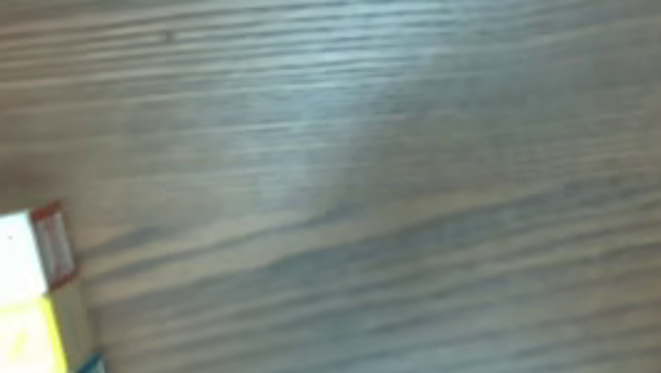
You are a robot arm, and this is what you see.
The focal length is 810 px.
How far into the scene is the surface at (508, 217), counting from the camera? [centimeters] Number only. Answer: 29.2
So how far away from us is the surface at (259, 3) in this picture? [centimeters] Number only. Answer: 29.0
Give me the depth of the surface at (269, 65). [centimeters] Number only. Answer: 29.3
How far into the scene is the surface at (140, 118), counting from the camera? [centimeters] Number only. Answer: 29.9
